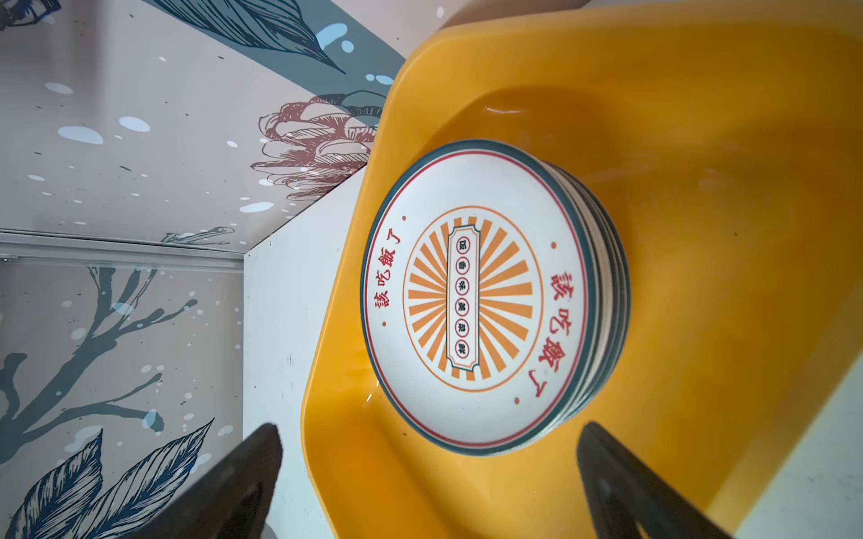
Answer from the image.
(1) Looking at this frame, how far are the fingertips from the shallow yellow plastic bin at pixel [696, 107] in cm? No need to be exact.
Solution: 18 centimetres
